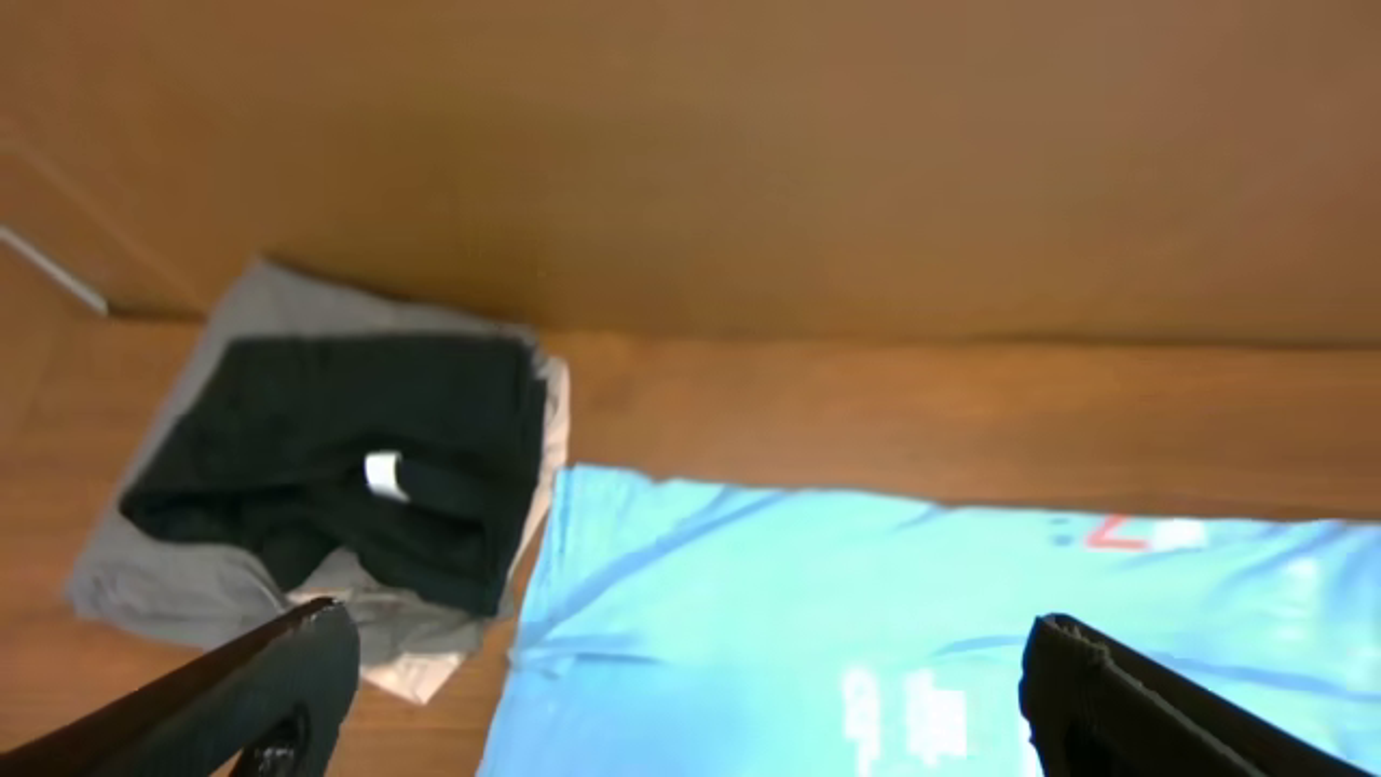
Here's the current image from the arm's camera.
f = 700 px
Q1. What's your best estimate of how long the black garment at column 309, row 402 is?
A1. 9.3 in

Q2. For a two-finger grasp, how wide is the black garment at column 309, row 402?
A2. 6.0 in

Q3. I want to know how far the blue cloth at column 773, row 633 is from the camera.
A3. 21.0 in

